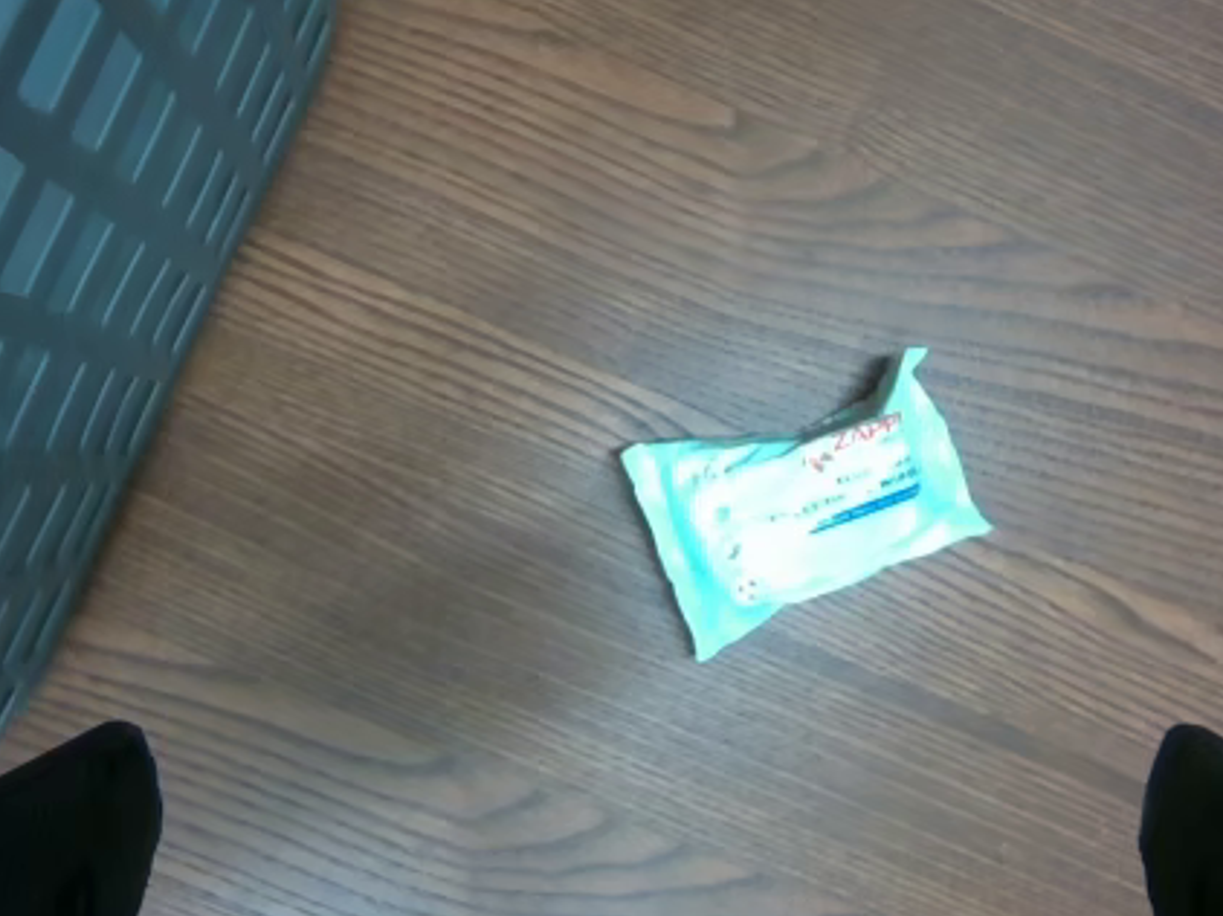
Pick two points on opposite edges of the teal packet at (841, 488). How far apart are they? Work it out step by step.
Real size ≈ 12.3 cm
Endpoints: (661, 556), (951, 447)
Size in pixels = √((951 − 661)² + (556 − 447)²) = 310 px
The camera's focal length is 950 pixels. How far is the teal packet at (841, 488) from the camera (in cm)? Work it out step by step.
Distance = focal length × real size ÷ size in pixels = 950 × 12.3 ÷ 310 = 37.7 cm
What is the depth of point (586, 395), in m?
0.375
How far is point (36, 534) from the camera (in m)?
0.284
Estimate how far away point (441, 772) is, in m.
0.363
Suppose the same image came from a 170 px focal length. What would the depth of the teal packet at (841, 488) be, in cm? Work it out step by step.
Distance = focal length × real size ÷ size in pixels = 170 × 12.3 ÷ 310 = 6.7 cm
